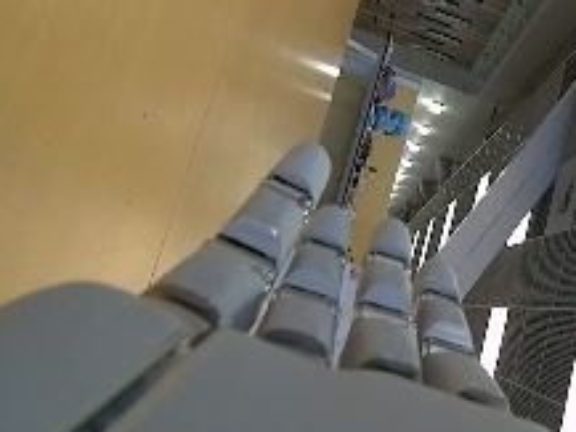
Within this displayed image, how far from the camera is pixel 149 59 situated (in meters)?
0.391

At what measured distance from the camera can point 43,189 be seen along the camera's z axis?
31.3cm

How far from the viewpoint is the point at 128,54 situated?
0.358 metres

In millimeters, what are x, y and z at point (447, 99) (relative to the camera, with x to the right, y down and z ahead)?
(2002, -1390, 7334)

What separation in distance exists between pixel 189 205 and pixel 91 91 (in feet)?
0.805

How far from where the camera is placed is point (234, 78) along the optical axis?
599 mm

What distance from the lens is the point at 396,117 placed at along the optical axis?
18.286 feet

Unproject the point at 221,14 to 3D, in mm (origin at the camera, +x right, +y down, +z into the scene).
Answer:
(-42, -142, 497)

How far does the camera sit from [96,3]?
310mm

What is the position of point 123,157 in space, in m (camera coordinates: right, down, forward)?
(-0.086, -0.031, 0.392)

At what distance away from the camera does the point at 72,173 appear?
337 mm

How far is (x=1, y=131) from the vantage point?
0.269 meters

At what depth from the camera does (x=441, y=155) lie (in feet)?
24.416
